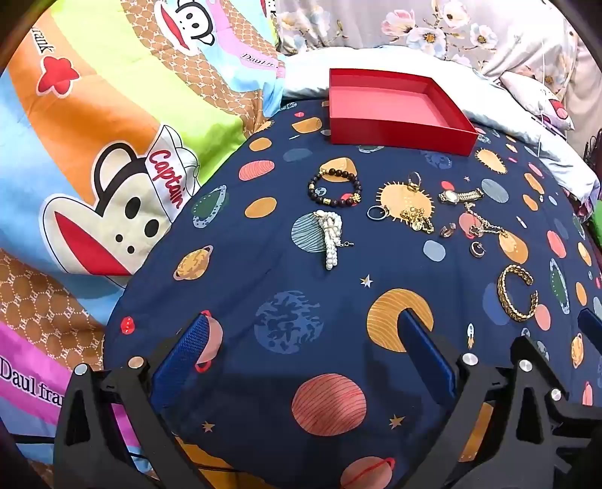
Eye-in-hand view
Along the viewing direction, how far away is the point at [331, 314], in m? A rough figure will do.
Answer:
0.17
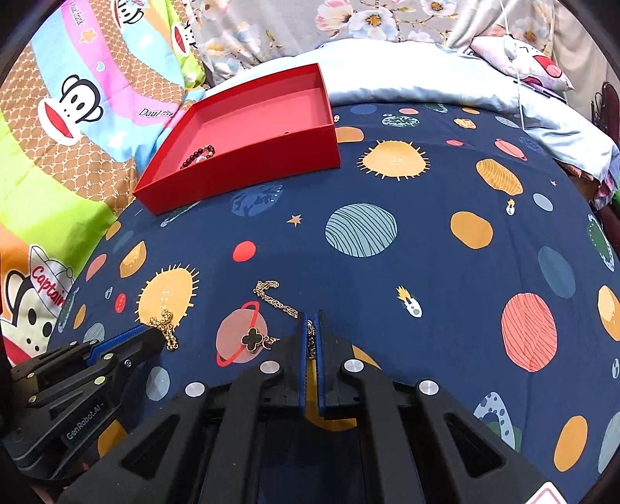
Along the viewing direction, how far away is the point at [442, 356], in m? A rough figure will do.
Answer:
0.10
